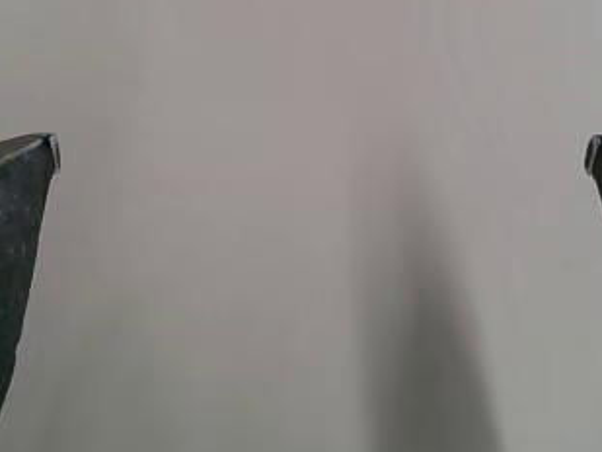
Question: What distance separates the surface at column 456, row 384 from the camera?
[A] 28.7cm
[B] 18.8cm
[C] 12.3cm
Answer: C

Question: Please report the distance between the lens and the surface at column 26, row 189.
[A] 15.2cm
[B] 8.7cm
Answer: B

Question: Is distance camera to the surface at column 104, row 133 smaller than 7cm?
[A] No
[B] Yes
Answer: A

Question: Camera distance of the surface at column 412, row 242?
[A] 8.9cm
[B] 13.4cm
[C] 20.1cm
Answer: B

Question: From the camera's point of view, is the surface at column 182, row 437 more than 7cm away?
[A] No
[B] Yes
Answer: B

